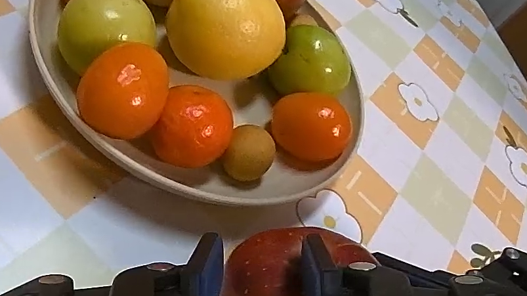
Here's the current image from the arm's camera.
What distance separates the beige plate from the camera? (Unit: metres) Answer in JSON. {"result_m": 0.277}
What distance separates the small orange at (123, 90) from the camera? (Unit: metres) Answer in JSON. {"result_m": 0.183}
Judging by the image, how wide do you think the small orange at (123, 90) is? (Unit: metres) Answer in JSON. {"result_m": 0.035}
